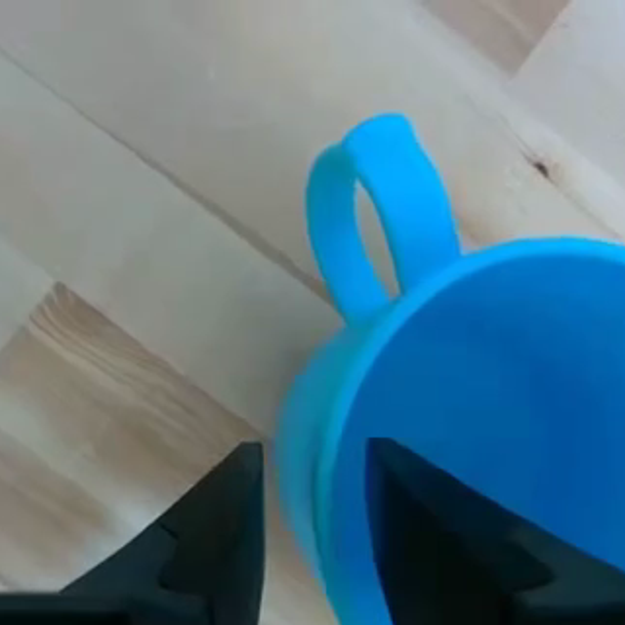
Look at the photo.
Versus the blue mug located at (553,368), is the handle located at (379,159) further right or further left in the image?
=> Left
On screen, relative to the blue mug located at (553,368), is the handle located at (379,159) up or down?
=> Up
